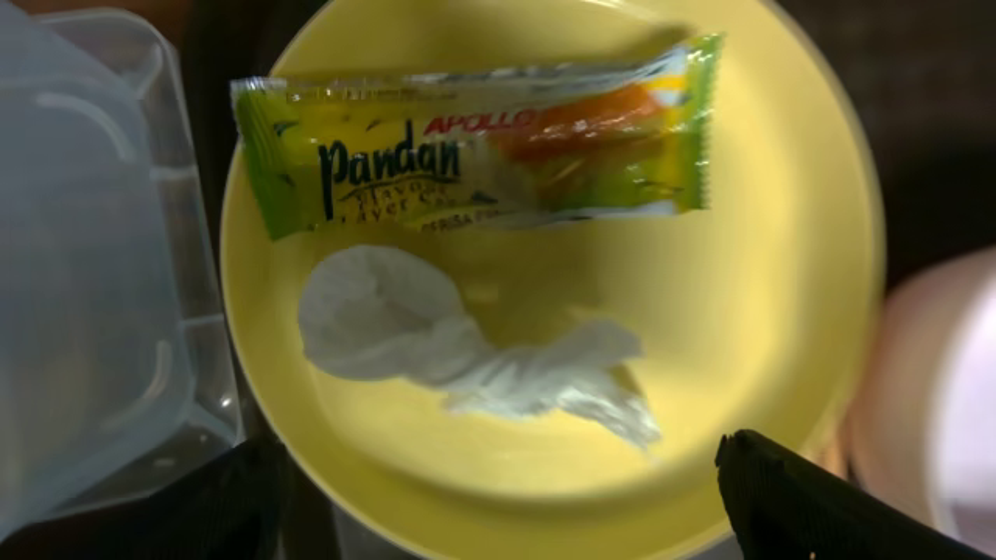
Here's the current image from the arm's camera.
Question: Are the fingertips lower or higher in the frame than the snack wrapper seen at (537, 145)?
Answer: lower

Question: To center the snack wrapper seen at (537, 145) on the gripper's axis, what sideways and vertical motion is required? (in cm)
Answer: right 1.2 centimeters, up 4.1 centimeters

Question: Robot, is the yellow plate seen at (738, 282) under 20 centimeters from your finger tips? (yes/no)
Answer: yes

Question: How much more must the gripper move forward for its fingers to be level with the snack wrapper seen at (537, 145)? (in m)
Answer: about 0.088 meters

